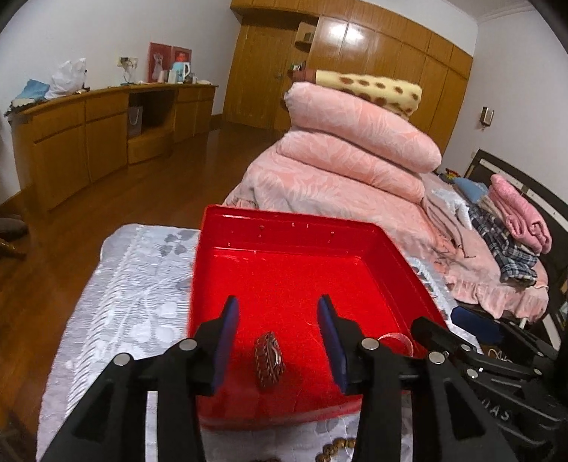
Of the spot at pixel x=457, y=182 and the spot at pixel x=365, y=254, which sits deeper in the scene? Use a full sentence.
Of the spot at pixel x=457, y=182 and the spot at pixel x=365, y=254, the more distant from the viewpoint is the spot at pixel x=457, y=182.
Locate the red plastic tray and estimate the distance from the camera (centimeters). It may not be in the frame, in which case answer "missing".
x=289, y=221, 29.6cm
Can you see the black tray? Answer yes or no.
No
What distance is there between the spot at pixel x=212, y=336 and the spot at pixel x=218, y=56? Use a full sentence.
The spot at pixel x=212, y=336 and the spot at pixel x=218, y=56 are 368.2cm apart.
